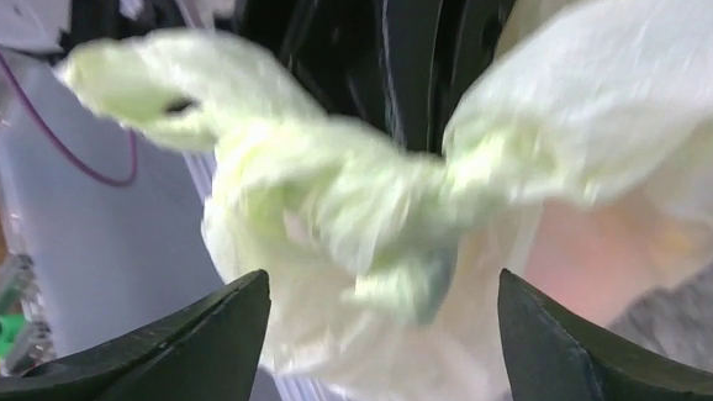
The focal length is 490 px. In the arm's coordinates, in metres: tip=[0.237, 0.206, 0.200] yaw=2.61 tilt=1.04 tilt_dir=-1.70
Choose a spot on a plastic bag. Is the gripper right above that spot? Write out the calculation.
Plastic bag: at (614, 151)
Spot straight below the gripper: (560, 262)
Gap right in the image ≈ 0.070 m
Gap up in the image ≈ 0.032 m
Image right, in the arm's axes = (cos(yaw), sin(yaw)) = (cos(2.61), sin(2.61)) = (-0.862, 0.507)
Image up, in the arm's axes = (-sin(yaw), cos(yaw)) = (-0.507, -0.862)
Move = gap right × image right + gap up × image up = 0.070 × (-0.862, 0.507) + 0.032 × (-0.507, -0.862) = (-0.077, 0.008) m
Goal = tip + move = (0.237, 0.206) + (-0.077, 0.008) = (0.160, 0.214) m
Distance to move = √((-0.077)² + 0.008²) = 0.077 m
Lined up (within 0.02 m)? 0.077 ≥ 0.02, so no
